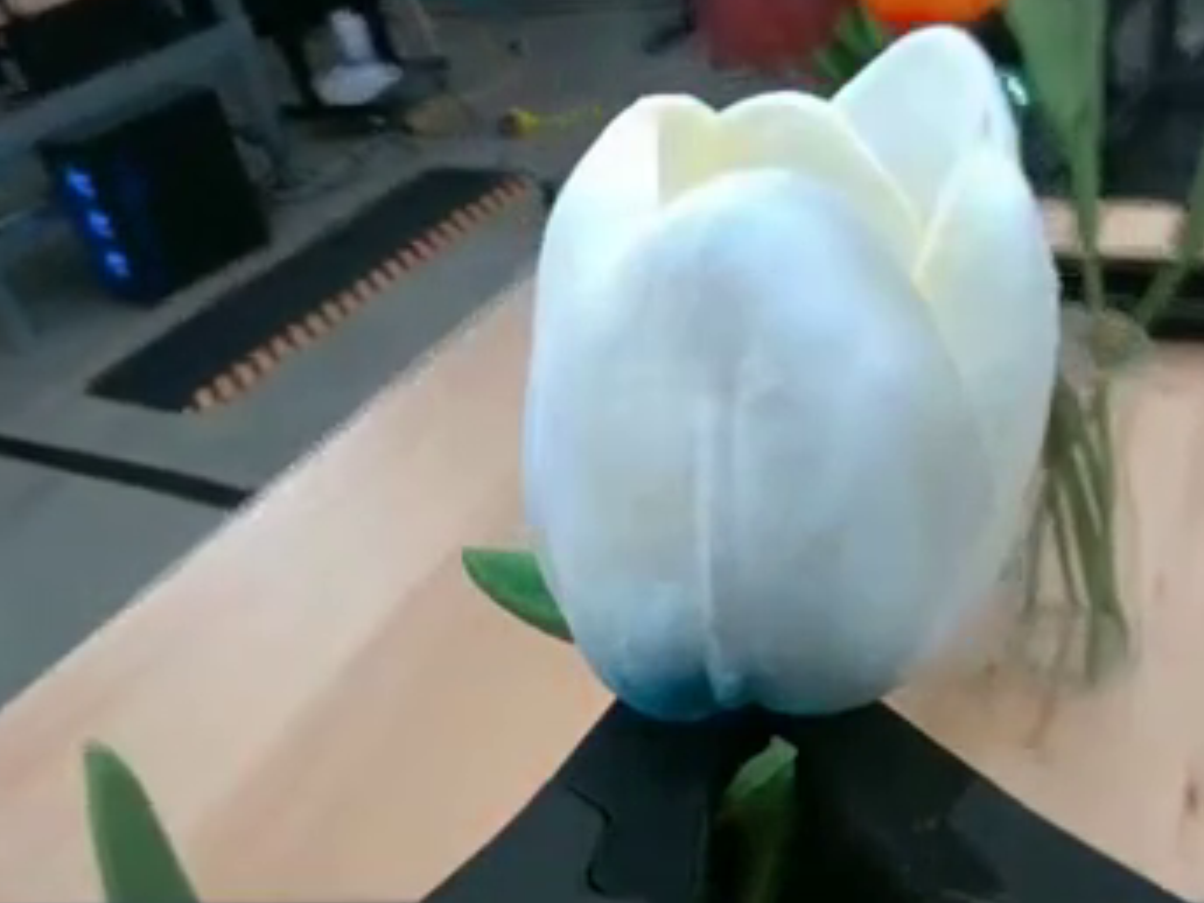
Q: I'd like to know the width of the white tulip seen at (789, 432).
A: My estimate is 4.5 cm.
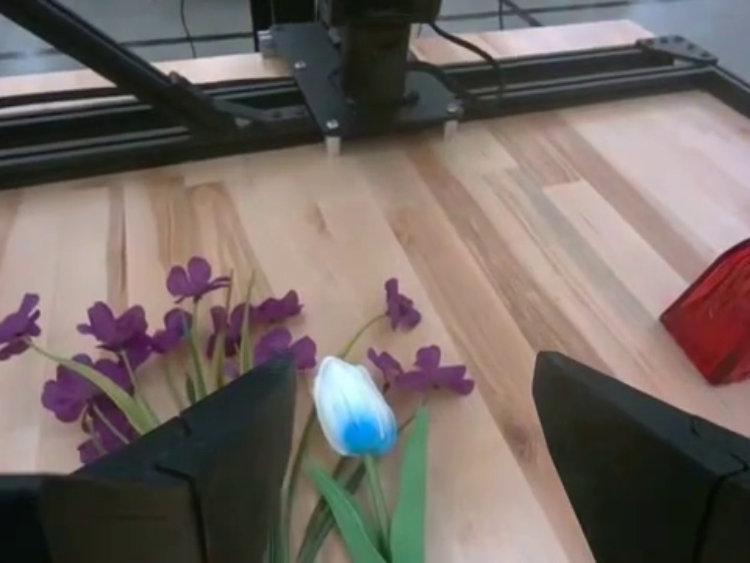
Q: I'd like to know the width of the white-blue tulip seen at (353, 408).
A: My estimate is 3.2 cm.
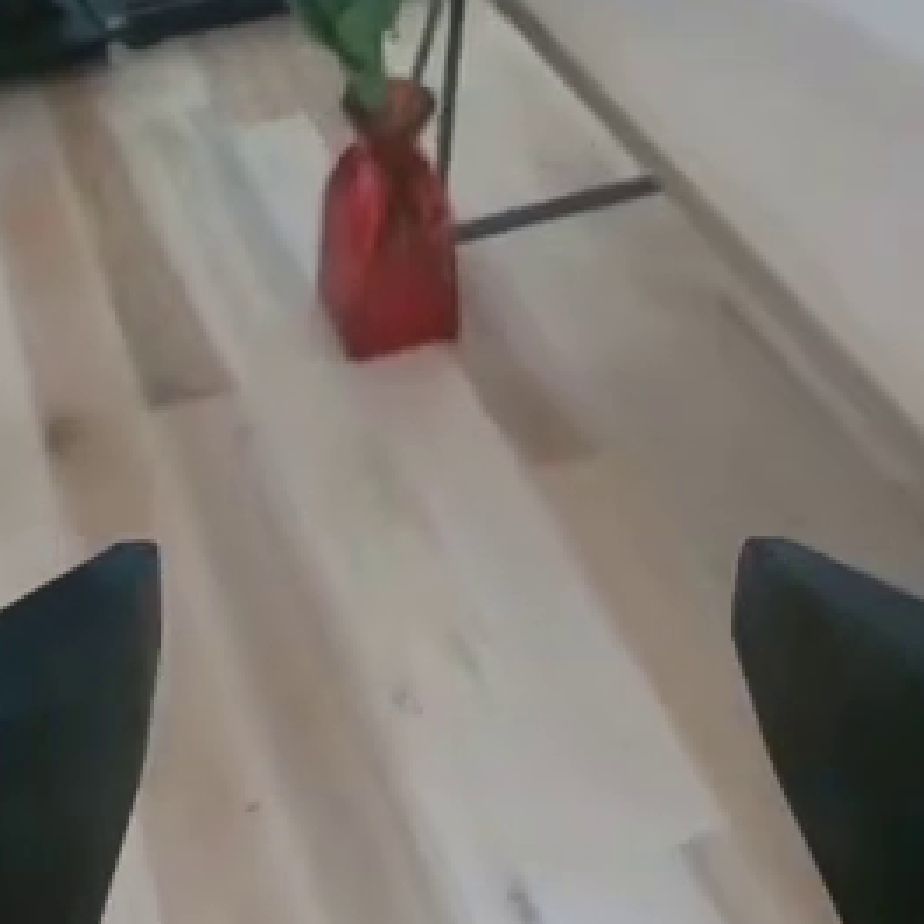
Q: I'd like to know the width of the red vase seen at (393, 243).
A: My estimate is 5.2 cm.
